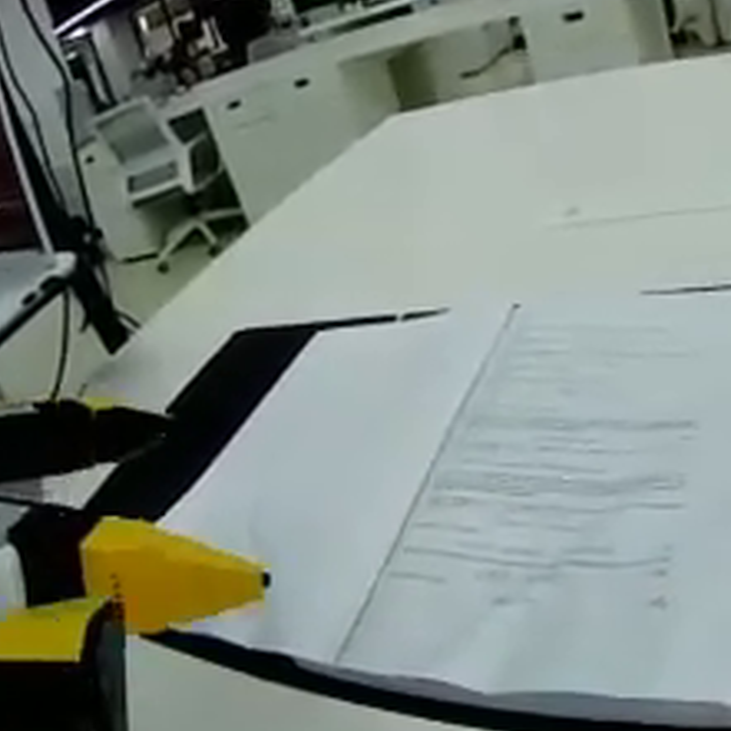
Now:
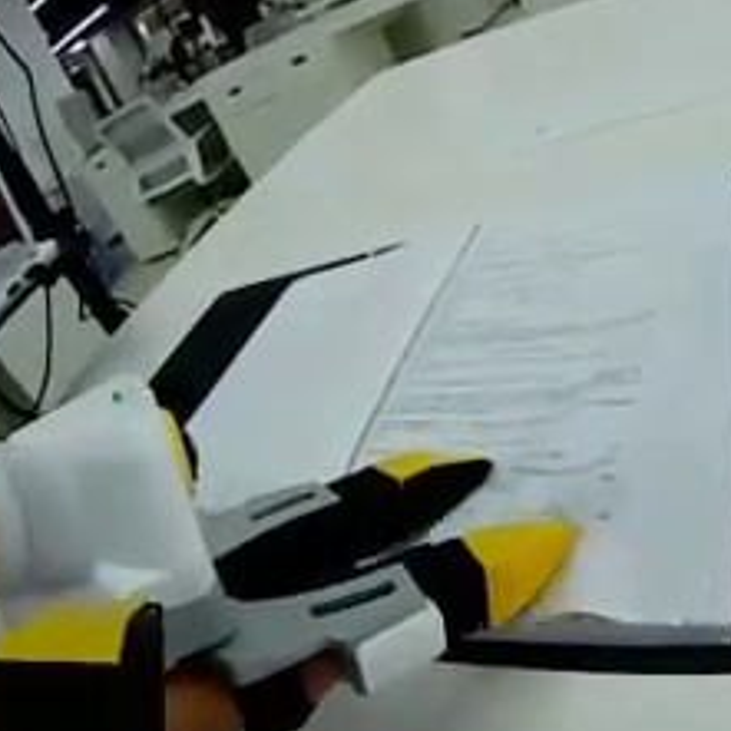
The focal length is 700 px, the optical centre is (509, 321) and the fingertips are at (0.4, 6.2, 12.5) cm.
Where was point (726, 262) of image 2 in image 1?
out of view
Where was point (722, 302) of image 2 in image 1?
out of view
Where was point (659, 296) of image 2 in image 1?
[699, 405]
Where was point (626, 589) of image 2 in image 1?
[671, 673]
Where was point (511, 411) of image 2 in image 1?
[558, 500]
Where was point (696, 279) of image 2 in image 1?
out of view
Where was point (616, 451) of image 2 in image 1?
[665, 552]
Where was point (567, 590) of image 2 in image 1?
[616, 671]
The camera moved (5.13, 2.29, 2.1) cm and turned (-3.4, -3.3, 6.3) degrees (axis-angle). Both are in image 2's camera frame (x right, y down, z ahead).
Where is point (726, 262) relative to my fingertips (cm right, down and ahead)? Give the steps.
Same point in image 1: out of view, so can't triangulate
Estimated depth ~ 34.1 cm
Right of the camera ~ 10.9 cm
Down from the camera ~ -3.0 cm
From the fingertips = (right, down, depth) - fingertips = (10.9, -3.0, 34.1) - (0.4, 6.2, 12.5) = (10.5, -9.2, 21.6) cm
Between the fingers? no
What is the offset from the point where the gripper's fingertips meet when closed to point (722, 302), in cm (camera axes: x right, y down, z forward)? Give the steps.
Same point in image 1: out of view, so can't triangulate
Estimated depth ~ 31.7 cm
Right of the camera ~ 10.0 cm
Down from the camera ~ -0.9 cm
From the fingertips = (right, down, depth) - fingertips = (10.0, -0.9, 31.7) - (0.4, 6.2, 12.5) = (9.6, -7.1, 19.2) cm
Between the fingers? no
